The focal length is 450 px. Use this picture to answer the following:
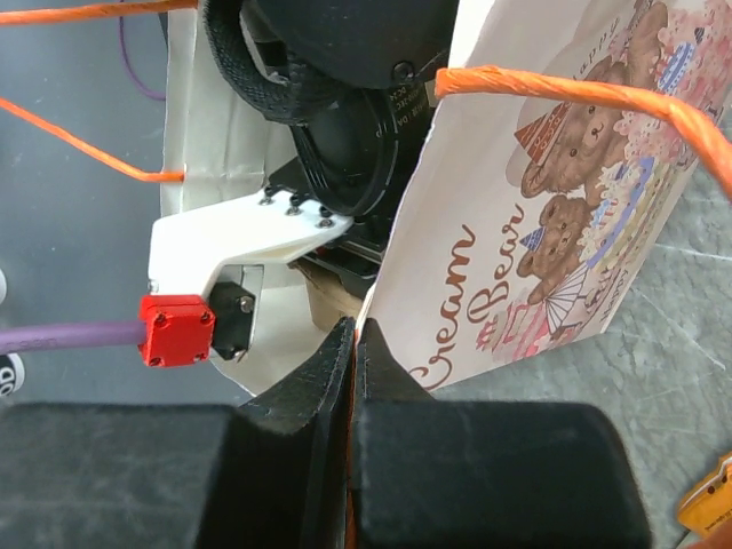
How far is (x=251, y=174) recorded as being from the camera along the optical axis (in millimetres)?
244

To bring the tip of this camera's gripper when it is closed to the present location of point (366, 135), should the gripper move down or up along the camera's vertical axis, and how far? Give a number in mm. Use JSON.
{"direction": "up", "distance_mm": 66}

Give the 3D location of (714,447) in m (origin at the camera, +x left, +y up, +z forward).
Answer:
(-0.272, -0.141, 0.356)

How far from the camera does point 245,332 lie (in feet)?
0.537

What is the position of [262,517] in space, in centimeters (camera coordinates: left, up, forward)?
(1.1, -2.4, 4.3)

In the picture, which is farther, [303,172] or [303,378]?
[303,172]

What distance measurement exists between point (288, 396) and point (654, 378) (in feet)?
1.239

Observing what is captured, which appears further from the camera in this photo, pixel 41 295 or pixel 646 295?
pixel 41 295

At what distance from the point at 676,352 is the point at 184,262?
374 millimetres

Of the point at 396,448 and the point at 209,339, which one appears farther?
the point at 209,339

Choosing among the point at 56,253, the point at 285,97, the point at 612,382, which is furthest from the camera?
the point at 56,253

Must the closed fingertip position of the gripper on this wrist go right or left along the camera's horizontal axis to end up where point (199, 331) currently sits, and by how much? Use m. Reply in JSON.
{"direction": "left", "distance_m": 0.051}

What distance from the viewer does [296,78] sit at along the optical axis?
0.137m

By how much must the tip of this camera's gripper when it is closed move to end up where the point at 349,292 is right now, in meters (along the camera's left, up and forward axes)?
(0.005, 0.010, 0.033)

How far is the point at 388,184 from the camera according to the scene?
16.2 centimetres

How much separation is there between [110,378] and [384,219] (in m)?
0.508

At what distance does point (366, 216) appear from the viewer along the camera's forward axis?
0.166 m

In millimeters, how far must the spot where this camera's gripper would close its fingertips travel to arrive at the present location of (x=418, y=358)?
38

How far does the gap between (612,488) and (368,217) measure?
0.463ft

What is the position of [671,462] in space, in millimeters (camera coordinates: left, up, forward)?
(-244, -157, 366)

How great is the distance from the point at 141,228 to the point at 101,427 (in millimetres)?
526

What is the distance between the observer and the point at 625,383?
371 mm

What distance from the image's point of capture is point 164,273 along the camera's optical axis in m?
0.163

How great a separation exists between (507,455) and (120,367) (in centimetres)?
59.1

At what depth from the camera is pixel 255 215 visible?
0.176 meters

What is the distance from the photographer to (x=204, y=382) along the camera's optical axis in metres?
0.494

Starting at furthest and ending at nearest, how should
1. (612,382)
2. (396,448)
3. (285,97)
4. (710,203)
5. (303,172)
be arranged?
(612,382)
(710,203)
(303,172)
(285,97)
(396,448)
